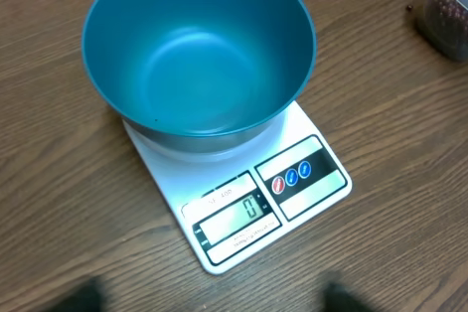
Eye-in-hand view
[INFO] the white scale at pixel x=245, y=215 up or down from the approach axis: Down.
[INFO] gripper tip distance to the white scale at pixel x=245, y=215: 0.18 metres.
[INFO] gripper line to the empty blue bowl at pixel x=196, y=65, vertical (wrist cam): Up by 0.04 metres.
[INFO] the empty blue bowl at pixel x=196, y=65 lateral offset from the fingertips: Left by 0.02 metres.
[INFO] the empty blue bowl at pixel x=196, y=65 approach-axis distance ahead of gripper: 0.24 metres.
